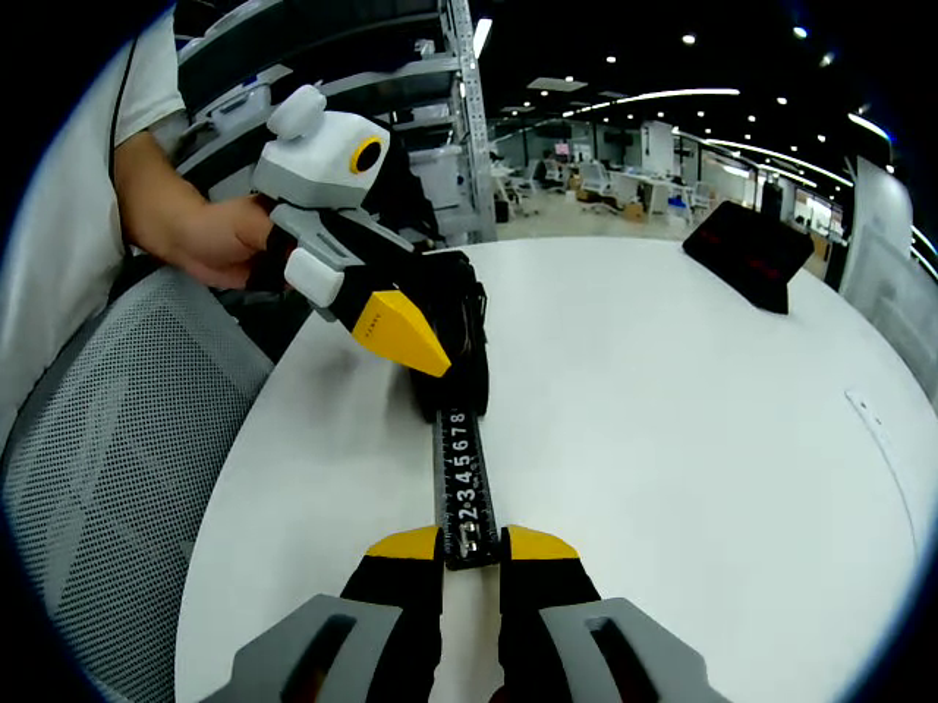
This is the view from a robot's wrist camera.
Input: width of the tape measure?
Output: 0.9 inches
